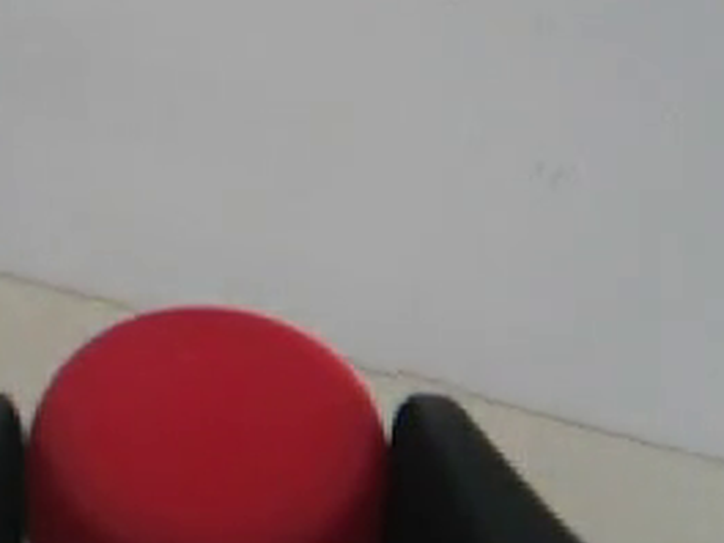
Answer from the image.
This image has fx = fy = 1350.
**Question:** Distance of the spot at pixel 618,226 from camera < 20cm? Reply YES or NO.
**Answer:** NO

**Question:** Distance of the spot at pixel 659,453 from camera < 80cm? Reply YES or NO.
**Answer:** YES

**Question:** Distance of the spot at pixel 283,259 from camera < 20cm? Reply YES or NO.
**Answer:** NO

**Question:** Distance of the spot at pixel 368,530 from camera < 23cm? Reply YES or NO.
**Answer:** YES

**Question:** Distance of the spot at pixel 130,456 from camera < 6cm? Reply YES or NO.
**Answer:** NO

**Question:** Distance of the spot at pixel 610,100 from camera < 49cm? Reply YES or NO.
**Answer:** YES

